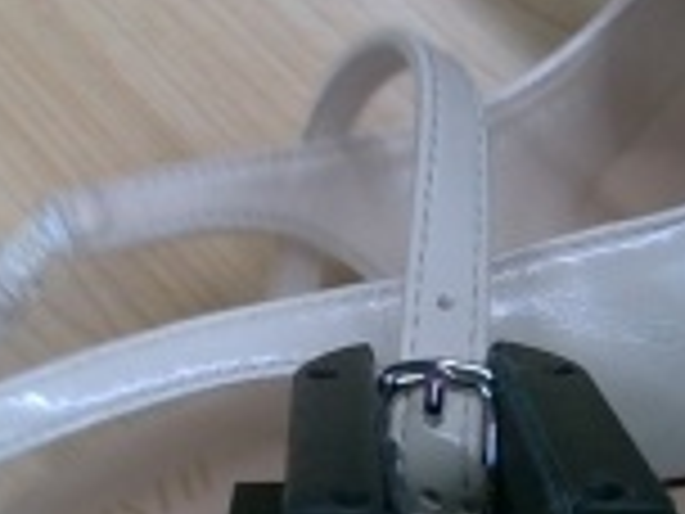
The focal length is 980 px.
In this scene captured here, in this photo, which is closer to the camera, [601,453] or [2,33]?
[601,453]

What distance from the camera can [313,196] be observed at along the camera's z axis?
7.38 inches

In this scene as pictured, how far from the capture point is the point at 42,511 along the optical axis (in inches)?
7.50

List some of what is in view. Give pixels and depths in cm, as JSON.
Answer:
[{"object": "buckled strap", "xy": [443, 268], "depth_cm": 10.7}, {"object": "small metal buckle", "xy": [434, 380], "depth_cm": 9.5}]

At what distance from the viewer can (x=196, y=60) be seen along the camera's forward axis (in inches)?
8.11

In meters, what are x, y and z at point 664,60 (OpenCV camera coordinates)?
(0.062, -0.038, 0.194)

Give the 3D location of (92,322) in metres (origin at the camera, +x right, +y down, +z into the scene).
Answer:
(-0.051, 0.013, 0.199)

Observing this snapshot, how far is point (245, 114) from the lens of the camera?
205 mm

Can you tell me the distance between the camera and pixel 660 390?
0.427 feet

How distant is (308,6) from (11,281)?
82 mm

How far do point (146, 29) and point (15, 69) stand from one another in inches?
1.10

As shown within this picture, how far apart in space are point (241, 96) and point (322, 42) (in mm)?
20

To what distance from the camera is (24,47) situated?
206mm

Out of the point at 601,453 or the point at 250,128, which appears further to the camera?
the point at 250,128

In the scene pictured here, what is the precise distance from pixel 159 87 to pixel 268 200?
3.7 centimetres

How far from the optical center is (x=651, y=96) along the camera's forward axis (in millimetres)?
195

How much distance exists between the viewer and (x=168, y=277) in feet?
0.656
